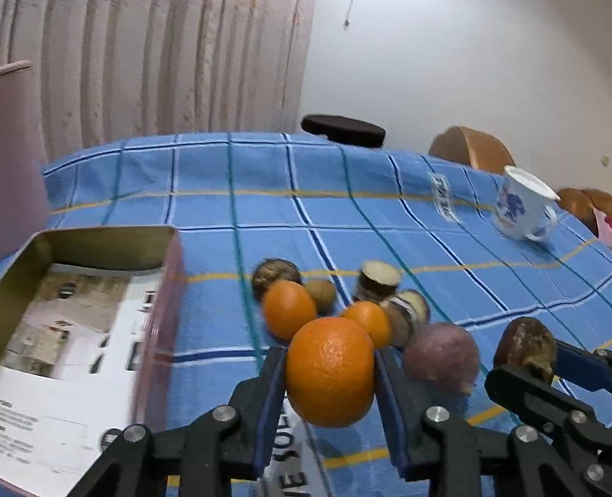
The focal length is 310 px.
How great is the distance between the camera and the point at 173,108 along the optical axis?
118.5 cm

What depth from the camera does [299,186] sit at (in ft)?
1.276

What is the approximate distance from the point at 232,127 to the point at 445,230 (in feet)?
5.383

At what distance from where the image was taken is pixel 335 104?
7.920 feet

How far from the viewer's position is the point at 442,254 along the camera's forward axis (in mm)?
316

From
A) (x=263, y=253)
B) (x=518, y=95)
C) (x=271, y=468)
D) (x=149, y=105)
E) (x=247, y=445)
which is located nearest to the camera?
(x=247, y=445)

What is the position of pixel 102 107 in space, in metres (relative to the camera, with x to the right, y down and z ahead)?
(-0.763, -0.544, 0.859)

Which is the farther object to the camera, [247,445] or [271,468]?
[271,468]

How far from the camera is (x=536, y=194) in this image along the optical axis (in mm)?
351

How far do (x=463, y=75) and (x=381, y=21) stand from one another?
2.666 ft

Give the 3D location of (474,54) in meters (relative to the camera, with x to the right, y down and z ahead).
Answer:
(1.320, -1.648, 1.843)

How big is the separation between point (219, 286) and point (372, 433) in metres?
0.154

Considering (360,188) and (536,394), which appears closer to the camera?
(536,394)

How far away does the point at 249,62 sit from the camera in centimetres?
162.5

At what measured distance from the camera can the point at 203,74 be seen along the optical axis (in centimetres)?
123.9

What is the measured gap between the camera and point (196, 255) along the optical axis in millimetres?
261

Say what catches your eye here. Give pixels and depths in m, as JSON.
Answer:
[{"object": "open pink tin", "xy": [161, 333], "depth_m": 0.151}, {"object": "table", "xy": [374, 214], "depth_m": 0.374}, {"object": "dark stool", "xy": [342, 130], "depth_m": 1.971}, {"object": "round purple fruit", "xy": [443, 358], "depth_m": 0.150}]

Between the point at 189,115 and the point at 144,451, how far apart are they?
1.439 m
